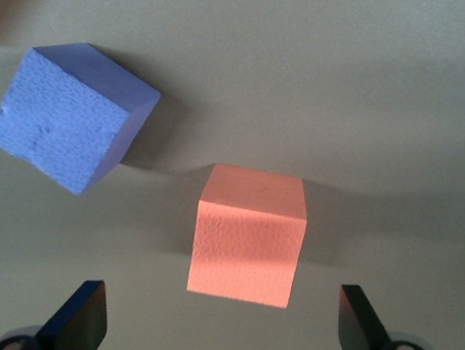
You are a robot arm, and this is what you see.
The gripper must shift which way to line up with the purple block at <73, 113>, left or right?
left
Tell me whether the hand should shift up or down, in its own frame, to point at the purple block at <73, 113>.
Move up.
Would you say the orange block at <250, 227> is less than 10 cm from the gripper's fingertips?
Yes
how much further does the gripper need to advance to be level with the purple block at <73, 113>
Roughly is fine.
Close to 5 cm.
